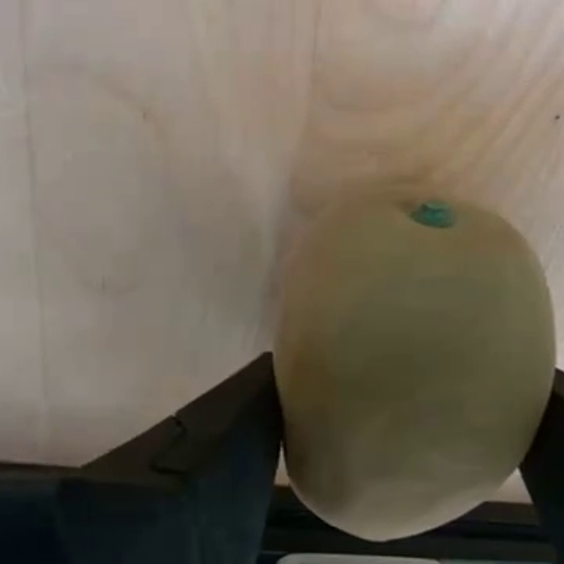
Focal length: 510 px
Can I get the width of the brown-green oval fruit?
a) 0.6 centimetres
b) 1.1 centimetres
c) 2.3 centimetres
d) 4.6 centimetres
d
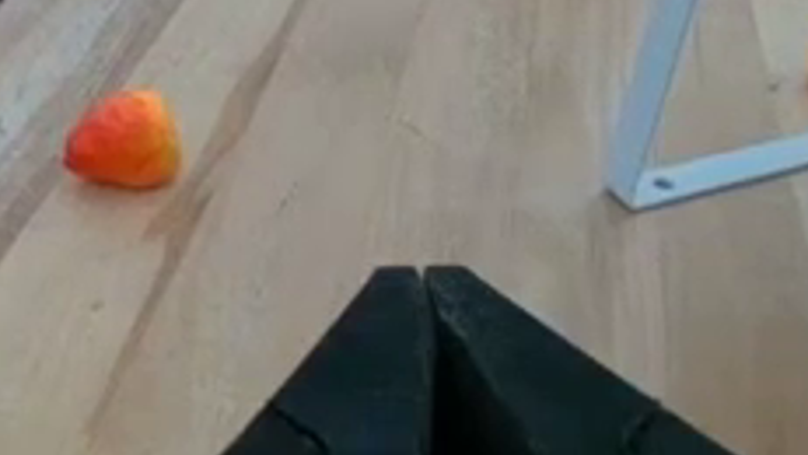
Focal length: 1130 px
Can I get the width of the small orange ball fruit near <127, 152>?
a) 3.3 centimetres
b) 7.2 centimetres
a
